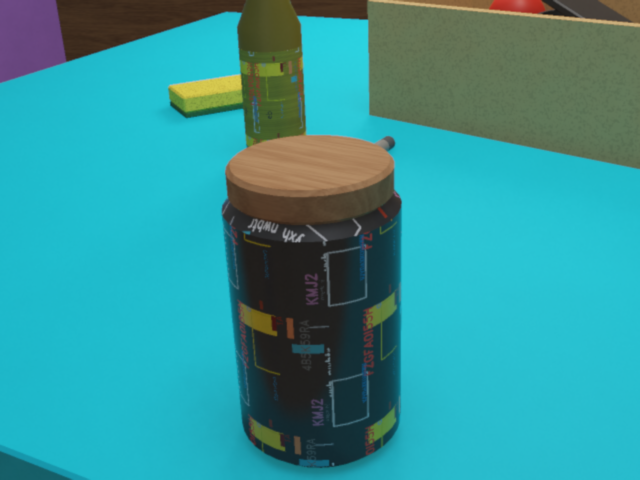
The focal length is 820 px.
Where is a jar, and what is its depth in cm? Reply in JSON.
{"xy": [315, 296], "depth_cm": 33.3}
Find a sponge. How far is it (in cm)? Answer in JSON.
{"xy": [206, 96], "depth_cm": 89.4}
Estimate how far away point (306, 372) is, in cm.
34.9
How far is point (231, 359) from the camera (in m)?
0.463
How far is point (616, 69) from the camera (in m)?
0.688
